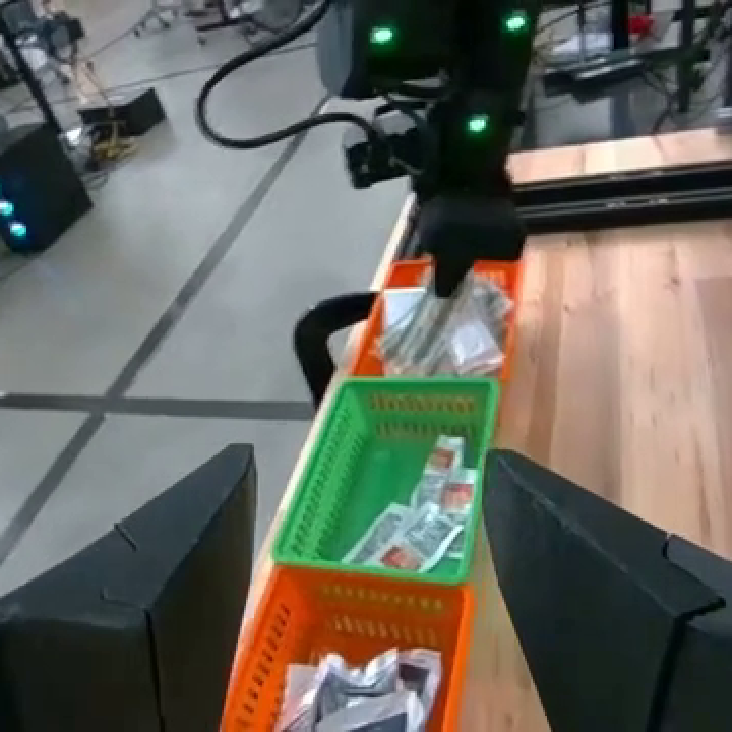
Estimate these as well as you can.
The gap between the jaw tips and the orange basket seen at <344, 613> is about 29 centimetres.
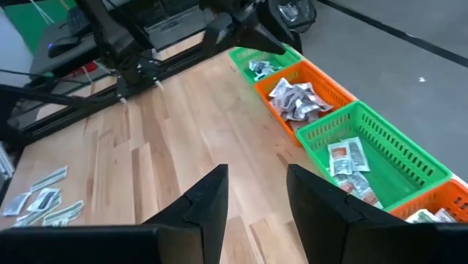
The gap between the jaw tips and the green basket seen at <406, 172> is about 29 centimetres.
